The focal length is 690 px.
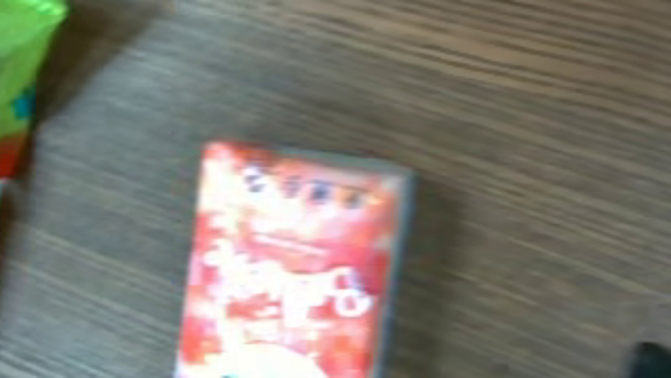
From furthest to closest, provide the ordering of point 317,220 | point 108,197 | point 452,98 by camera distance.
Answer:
point 108,197
point 452,98
point 317,220

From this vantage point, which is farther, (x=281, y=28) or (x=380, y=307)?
(x=281, y=28)

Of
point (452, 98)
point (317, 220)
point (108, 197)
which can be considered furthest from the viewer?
point (108, 197)

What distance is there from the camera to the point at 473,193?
19.0 centimetres

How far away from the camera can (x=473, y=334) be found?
0.638 feet

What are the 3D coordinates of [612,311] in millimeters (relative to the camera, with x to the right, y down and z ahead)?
(72, 32, 187)

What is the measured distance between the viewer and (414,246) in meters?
0.20

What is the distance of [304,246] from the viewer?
16.9cm

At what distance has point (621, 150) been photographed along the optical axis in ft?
0.60

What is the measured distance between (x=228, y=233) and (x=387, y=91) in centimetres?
5.9

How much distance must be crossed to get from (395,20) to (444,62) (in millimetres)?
18

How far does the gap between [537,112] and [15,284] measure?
17.0 centimetres

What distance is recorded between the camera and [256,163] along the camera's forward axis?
17.0 centimetres

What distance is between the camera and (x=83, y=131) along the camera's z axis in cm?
21.0

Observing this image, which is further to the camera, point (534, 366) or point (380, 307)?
point (534, 366)

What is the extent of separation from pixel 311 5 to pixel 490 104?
0.06m

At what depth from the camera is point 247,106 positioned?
19.9 cm

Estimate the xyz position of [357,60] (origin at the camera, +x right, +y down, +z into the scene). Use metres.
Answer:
(0.006, -0.037, 0.192)

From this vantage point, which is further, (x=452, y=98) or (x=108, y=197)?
(x=108, y=197)

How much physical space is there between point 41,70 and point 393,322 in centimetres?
13.3

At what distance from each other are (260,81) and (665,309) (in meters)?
0.12

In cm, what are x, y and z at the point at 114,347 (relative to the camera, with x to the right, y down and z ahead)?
(-6.9, 4.9, 21.6)

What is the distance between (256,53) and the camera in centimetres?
19.7
